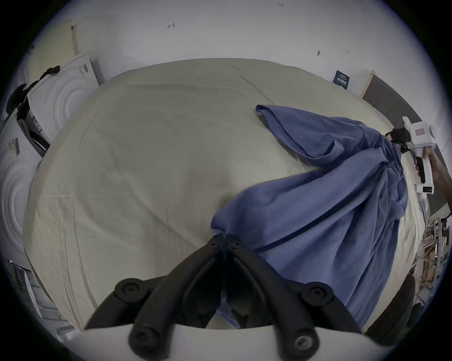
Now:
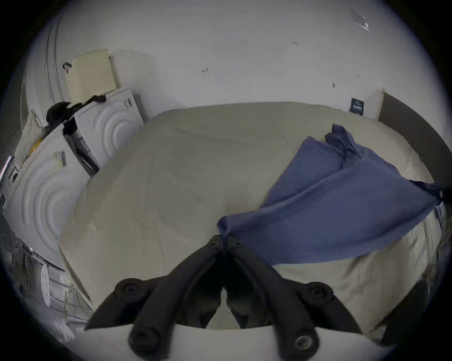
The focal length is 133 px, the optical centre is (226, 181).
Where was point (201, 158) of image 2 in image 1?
[138, 108]
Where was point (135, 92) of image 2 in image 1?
[93, 57]
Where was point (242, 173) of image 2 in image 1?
[184, 118]
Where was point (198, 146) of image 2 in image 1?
[140, 96]
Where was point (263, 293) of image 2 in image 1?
on the gripper
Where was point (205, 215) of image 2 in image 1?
[121, 183]
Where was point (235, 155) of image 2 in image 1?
[180, 100]
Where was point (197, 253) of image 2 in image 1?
on the gripper
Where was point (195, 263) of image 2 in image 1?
on the gripper
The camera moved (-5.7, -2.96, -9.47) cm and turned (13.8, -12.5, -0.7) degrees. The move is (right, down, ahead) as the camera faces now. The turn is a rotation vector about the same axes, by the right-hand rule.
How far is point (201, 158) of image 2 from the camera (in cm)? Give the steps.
In image 1: (138, 108)
Lens distortion: too large to triangulate
Depth ≈ 36.3 cm
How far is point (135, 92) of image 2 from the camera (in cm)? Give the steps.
In image 1: (93, 57)
Lens distortion: too large to triangulate
Depth ≈ 82.4 cm
